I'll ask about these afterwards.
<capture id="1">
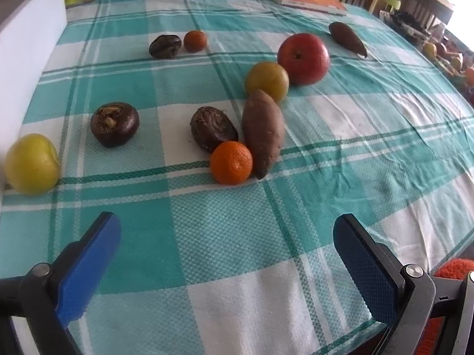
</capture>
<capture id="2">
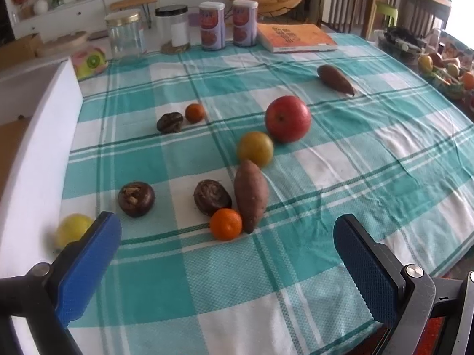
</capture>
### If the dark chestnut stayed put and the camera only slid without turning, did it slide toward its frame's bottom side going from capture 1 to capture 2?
no

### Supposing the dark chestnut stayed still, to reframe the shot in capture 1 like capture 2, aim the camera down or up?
up

